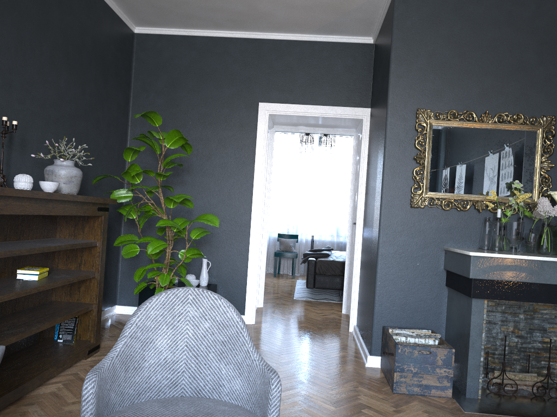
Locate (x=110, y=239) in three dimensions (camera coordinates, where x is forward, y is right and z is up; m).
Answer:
(4.79, -1.67, -0.23)

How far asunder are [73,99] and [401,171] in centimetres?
267

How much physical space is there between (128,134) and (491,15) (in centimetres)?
356

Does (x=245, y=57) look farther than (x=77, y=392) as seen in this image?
Yes

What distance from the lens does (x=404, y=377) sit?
10.4 ft

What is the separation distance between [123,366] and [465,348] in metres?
2.42

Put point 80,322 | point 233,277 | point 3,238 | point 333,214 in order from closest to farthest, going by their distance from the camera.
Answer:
point 3,238, point 80,322, point 233,277, point 333,214

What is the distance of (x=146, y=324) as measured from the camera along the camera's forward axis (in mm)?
1792

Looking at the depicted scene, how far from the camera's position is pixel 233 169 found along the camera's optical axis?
16.4ft

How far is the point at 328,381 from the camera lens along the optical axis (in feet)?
10.9

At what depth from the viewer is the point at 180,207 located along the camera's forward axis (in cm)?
502

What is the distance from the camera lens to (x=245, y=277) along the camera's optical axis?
498 centimetres

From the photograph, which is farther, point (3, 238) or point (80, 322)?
point (80, 322)

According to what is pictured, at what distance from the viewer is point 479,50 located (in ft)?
12.3

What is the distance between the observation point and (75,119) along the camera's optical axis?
12.9 feet

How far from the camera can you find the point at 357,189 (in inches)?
227

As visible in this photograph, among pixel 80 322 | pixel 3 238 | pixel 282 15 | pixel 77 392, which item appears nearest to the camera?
pixel 77 392

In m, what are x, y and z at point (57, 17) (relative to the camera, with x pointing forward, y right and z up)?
(3.56, -1.63, 1.47)

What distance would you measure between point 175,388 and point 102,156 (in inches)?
125

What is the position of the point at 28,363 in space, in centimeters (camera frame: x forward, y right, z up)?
(303, -158, -93)

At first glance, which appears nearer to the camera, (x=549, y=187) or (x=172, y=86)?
(x=549, y=187)

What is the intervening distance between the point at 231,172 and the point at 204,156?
335mm

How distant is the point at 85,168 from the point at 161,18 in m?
1.73
